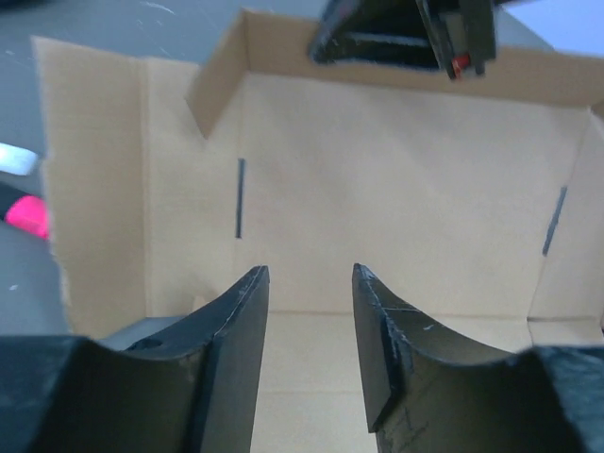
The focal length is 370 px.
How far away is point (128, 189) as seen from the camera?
0.772 feet

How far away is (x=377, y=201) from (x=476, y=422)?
24.2 cm

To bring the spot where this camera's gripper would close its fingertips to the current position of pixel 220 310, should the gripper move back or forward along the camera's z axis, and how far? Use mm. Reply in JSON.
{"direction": "back", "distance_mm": 50}

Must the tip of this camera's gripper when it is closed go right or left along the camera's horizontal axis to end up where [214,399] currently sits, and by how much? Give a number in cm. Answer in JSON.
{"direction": "left", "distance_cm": 1.8}

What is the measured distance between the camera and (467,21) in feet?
0.461

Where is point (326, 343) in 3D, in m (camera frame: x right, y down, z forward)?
(0.015, 0.092, 0.292)

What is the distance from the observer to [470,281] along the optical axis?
306mm

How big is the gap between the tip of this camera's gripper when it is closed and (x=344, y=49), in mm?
131

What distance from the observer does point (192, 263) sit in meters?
0.271

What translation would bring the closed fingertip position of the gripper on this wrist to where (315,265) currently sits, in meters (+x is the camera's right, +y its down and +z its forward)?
(0.006, 0.011, 0.138)

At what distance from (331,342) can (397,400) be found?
232 millimetres

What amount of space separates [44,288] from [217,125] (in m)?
0.181

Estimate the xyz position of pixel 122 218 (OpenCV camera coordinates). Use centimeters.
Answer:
(-11.9, -0.6, 23.7)

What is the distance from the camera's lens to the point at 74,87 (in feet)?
0.646

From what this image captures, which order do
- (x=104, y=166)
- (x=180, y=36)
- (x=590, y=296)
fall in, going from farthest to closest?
1. (x=180, y=36)
2. (x=590, y=296)
3. (x=104, y=166)

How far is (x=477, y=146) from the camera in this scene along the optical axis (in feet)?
0.908

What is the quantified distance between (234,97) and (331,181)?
89mm

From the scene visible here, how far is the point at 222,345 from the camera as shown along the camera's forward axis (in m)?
0.074

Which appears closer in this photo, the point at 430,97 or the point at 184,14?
the point at 430,97

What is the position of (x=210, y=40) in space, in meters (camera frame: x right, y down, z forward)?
(-0.108, -0.211, 0.414)

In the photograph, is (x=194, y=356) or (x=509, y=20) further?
(x=509, y=20)

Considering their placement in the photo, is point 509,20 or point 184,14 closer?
point 184,14

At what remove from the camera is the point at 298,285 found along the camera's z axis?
0.952 feet

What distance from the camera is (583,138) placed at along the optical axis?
0.924 ft

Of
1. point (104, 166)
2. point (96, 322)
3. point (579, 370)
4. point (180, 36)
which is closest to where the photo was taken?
point (579, 370)

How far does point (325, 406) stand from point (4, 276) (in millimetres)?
259

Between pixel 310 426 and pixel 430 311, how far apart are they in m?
0.132
